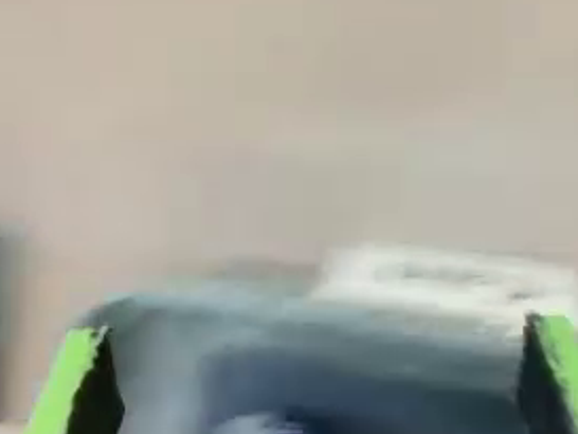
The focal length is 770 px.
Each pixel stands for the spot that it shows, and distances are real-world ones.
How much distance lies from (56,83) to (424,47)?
20.8cm

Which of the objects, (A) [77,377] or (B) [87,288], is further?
(B) [87,288]

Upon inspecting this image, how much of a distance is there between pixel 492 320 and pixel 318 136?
132 millimetres

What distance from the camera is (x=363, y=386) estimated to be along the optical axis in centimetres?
36.4

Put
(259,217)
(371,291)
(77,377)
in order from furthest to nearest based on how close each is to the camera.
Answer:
(259,217)
(371,291)
(77,377)

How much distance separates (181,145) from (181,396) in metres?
0.131

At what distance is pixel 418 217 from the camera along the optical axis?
14.60 inches

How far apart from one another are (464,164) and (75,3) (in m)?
0.239

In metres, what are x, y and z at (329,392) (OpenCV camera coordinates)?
(0.019, 0.086, 0.367)

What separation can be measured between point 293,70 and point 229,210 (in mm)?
79

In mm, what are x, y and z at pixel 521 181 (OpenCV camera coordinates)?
(113, -16, 360)

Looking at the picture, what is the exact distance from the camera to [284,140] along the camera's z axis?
1.272 ft

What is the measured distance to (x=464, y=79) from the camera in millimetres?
369

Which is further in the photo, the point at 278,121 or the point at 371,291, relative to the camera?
the point at 278,121

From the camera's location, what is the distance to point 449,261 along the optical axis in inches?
14.42

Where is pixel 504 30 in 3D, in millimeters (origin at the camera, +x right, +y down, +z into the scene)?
(109, -92, 365)

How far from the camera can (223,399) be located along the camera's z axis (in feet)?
1.238

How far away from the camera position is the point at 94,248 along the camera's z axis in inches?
16.04

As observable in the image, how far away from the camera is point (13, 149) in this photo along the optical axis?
1.388 feet

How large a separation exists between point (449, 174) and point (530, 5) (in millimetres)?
96

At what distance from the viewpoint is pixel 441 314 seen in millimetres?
314

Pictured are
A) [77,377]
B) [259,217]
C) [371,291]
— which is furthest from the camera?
[259,217]

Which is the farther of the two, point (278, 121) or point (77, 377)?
point (278, 121)
